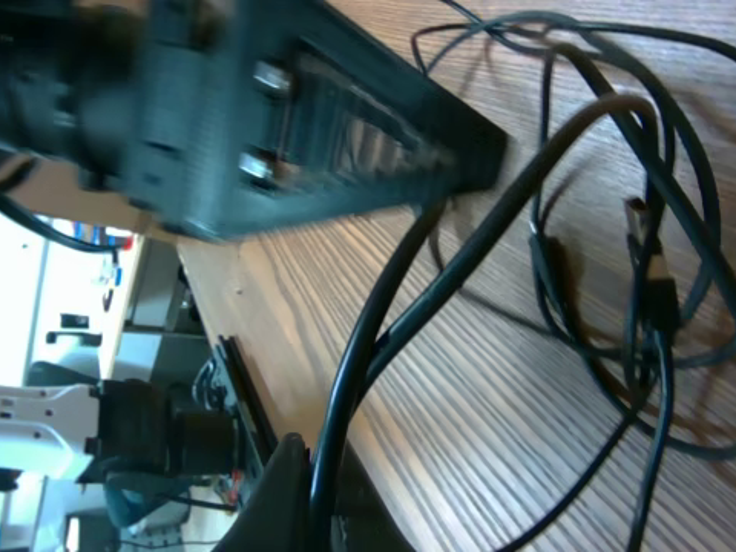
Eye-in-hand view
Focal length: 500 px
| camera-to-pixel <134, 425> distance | 39.3 cm. |
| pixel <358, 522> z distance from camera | 6.1 cm. |
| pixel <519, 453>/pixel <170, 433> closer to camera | Pixel <519, 453>. |
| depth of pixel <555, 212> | 25.6 cm. |
